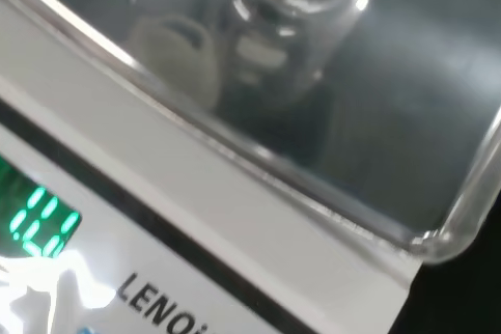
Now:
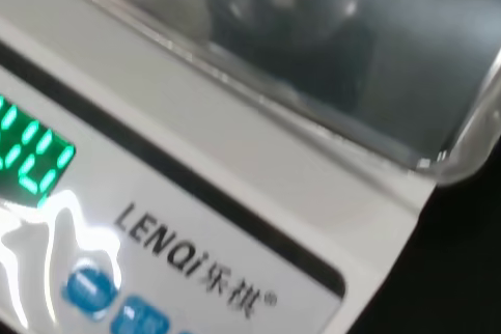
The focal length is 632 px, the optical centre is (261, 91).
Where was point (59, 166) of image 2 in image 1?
[63, 232]
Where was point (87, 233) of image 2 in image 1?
[88, 299]
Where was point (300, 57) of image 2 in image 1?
[301, 135]
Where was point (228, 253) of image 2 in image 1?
[226, 324]
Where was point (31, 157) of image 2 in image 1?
[36, 222]
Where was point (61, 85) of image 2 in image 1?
[70, 153]
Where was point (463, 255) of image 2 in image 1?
[448, 319]
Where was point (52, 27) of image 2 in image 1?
[63, 97]
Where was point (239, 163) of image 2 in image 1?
[239, 234]
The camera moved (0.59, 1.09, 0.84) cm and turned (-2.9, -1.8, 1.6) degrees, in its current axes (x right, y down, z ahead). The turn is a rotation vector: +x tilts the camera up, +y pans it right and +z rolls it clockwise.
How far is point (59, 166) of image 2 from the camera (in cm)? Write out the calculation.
In image 1: (63, 232)
Lens distortion: small
Without the rotation = (63, 232) rotated by (2.9, 1.8, -1.6) degrees = (90, 203)
Shift in y = 203 - 166 = 37 px
Pixels from centre = 203 - 91 = 112 px
Depth = (focal length · move down - pixels from centre · move ahead) / shift = (632 · 1.09 - 112 · 0.84) / 37 = (688.88 - 94.08) / 37 = 594.8 / 37 = 16.1 cm
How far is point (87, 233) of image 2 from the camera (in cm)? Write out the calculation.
In image 1: (88, 299)
Lens distortion: small
Without the rotation = (88, 299) rotated by (2.9, 1.8, -1.6) degrees = (117, 267)
Shift in y = 267 - 233 = 34 px
Pixels from centre = 267 - 91 = 176 px
Depth = (focal length · move down - pixels from centre · move ahead) / shift = (632 · 1.09 - 176 · 0.84) / 34 = (688.88 - 147.84) / 34 = 541.04 / 34 = 15.9 cm
